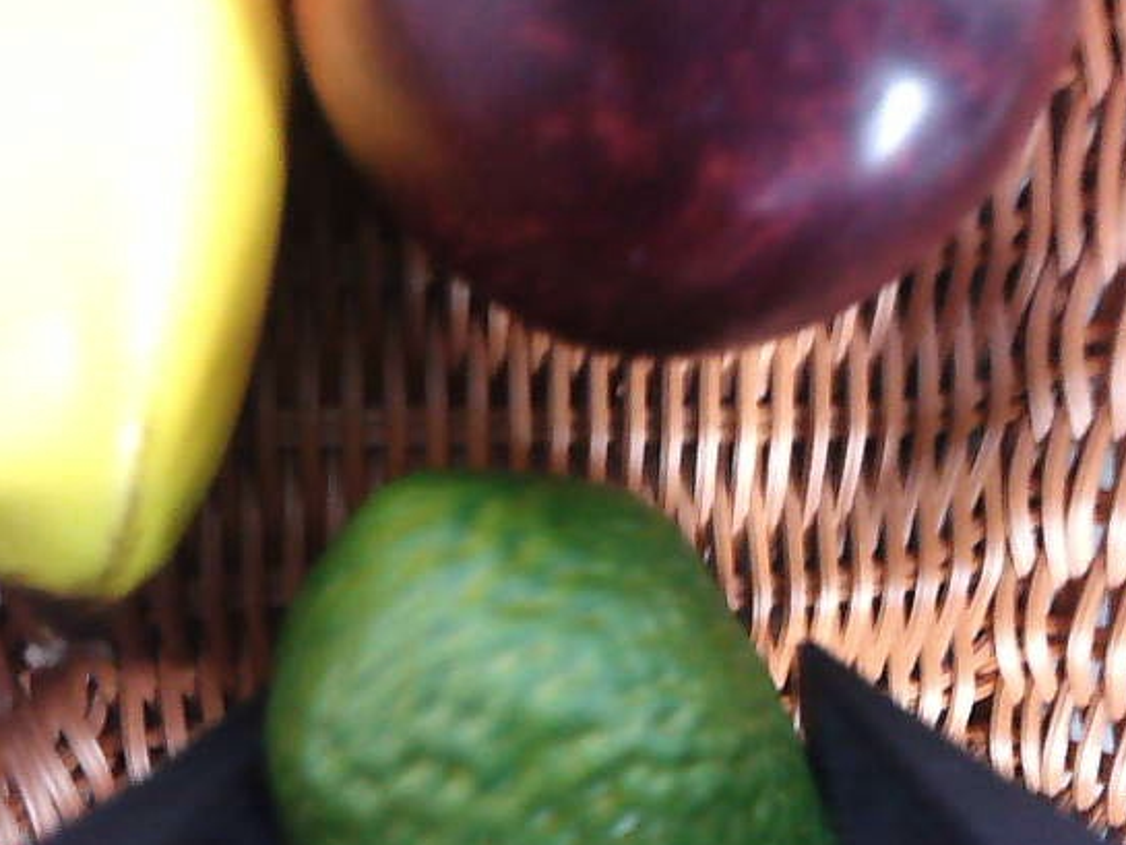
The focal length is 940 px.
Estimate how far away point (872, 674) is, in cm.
14.6
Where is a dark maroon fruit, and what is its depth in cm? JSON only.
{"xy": [682, 133], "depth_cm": 7.3}
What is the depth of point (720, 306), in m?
0.085
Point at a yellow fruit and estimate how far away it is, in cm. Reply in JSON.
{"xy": [65, 257], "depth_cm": 8.3}
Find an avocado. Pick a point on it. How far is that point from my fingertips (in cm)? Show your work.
Where the fingertips would meet: at (580, 668), depth: about 12.3 cm
Avocado: at (540, 732), depth: about 7.8 cm
Ahead = object depth - fingertip depth = 7.8 - 12.3 = -4.5 cm
Right of the fingertips: about -0.4 cm
Down from the fingertips: about -0.6 cm
Distance = sqrt(ahead^2 + right^2 + down^2) = sqrt((-4.5)^2 + (-0.4)^2 + (-0.6)^2) = 4.6 cm
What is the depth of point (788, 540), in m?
0.140
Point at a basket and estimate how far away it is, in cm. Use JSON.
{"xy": [930, 484], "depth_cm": 14.2}
